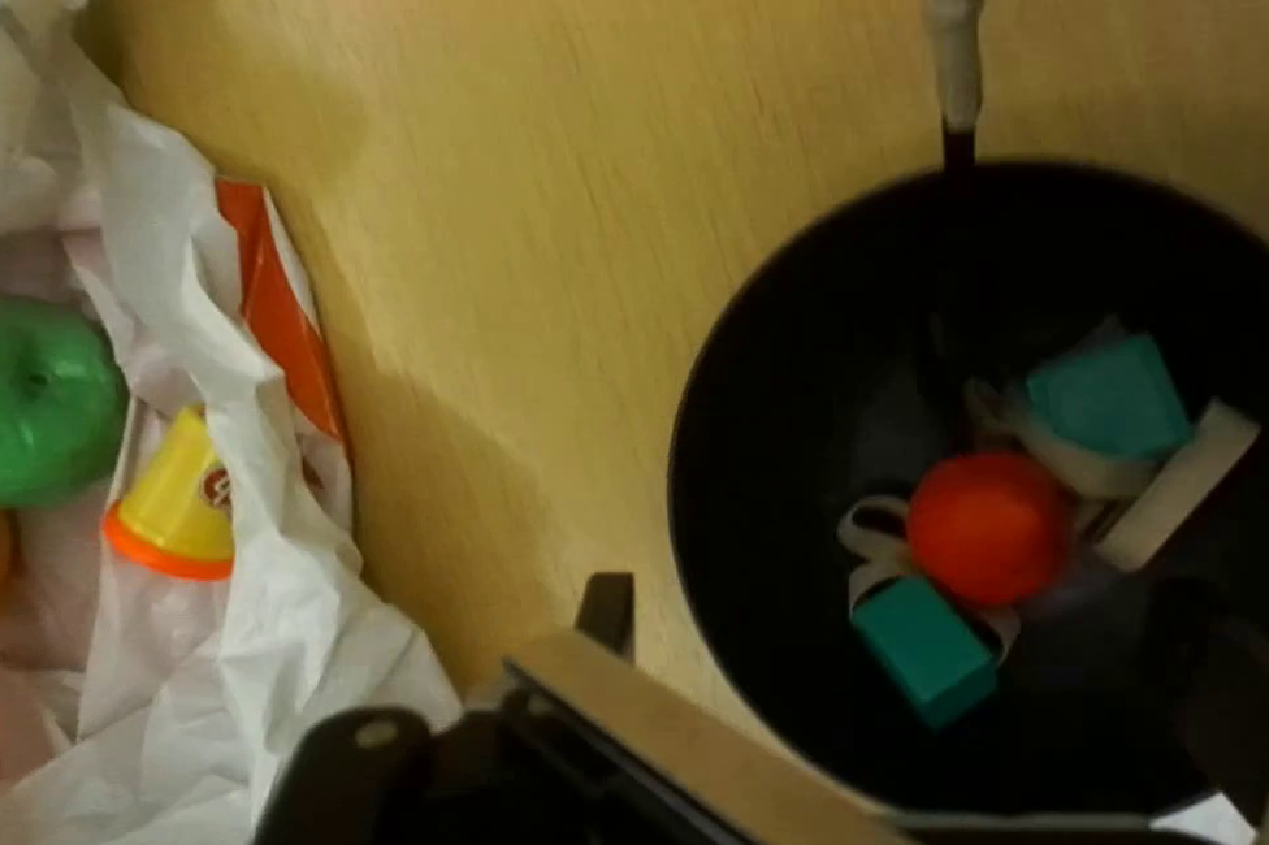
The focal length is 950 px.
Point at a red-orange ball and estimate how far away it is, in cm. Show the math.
Location: (988, 527)
Edges: (928, 472), (1053, 580)
Size in pixels = sqrt((1053 - 928)^2 + (580 - 472)^2) = 165 px
True size: about 4.6 cm
Distance from the camera = focal length * true size / size in pixels = 950 * 4.6 / 165 = 26.5 cm
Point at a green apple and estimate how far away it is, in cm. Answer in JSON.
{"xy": [1, 403], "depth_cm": 34.2}
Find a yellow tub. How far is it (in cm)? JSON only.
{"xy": [181, 501], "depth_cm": 34.8}
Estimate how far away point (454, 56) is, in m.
0.342
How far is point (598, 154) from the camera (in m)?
0.328
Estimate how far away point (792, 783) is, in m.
0.090
